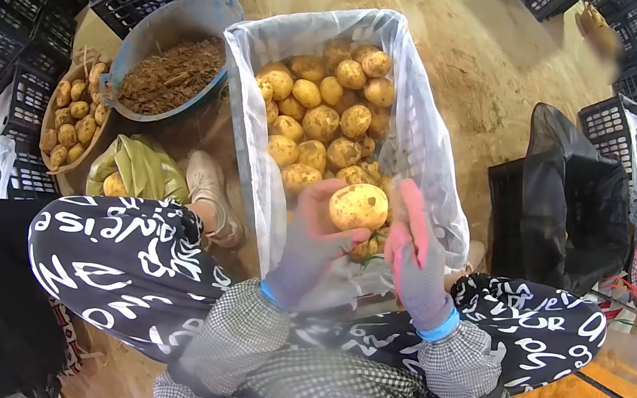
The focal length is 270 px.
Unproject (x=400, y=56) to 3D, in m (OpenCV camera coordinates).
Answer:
(0.159, -0.284, 0.465)

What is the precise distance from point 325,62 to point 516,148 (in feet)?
2.285

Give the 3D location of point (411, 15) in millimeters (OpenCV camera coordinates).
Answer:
(327, -669, 777)

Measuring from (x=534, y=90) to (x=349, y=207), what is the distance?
108.3 cm

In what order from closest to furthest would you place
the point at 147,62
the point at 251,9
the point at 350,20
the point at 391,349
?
the point at 391,349
the point at 350,20
the point at 147,62
the point at 251,9

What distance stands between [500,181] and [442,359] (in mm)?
626

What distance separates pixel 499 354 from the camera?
0.277 meters

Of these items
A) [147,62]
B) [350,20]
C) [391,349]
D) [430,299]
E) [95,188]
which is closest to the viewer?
[430,299]

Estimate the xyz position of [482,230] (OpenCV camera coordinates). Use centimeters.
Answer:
(49.1, 8.8, 70.4)

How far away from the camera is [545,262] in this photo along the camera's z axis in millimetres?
444

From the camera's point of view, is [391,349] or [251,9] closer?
[391,349]

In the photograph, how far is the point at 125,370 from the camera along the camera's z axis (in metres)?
0.663

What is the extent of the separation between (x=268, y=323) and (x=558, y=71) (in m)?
1.602

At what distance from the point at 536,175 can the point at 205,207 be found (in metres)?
0.744

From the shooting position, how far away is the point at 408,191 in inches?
11.48

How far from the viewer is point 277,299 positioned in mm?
300

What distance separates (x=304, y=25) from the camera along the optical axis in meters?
0.440

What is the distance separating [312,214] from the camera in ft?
1.094

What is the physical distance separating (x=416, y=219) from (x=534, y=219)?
0.419 metres

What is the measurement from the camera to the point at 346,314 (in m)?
0.473

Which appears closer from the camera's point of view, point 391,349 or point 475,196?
point 391,349

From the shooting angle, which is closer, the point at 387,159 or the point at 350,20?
the point at 350,20

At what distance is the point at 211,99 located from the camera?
2.289 ft
